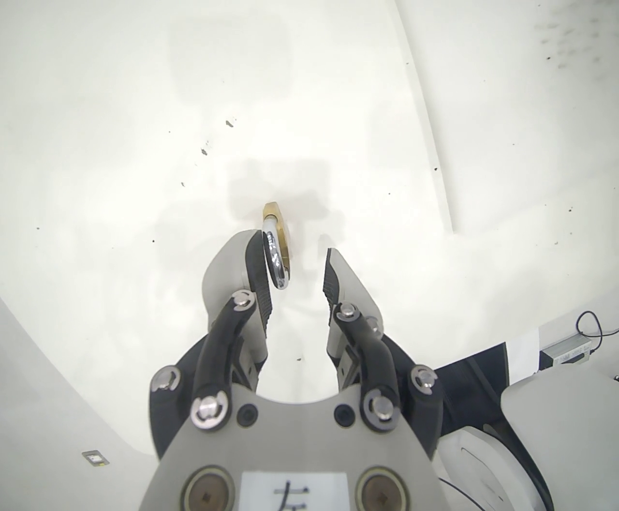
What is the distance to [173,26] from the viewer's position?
0.126 m

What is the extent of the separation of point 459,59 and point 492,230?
12.5 centimetres

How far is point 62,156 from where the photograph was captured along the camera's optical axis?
0.144 meters

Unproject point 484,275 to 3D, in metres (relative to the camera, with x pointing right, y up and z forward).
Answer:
(0.158, -0.016, 0.194)

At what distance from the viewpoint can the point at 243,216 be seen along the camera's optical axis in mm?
165

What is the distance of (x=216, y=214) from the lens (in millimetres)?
164

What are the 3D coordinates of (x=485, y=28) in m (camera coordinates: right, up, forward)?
(0.119, 0.147, 0.131)

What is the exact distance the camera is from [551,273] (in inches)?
7.85

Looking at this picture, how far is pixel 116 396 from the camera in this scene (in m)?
0.213

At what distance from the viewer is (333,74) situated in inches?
5.48

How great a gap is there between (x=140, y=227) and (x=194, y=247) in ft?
0.132

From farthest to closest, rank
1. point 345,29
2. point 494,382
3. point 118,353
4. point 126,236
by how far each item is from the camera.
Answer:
1. point 494,382
2. point 118,353
3. point 126,236
4. point 345,29

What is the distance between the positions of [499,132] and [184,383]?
232mm

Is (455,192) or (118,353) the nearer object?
(455,192)

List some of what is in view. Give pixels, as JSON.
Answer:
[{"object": "small brass padlock", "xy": [277, 241]}]

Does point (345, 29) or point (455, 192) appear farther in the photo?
point (455, 192)

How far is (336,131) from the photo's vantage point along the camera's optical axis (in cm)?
15.0

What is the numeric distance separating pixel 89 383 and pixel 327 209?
27.1 centimetres
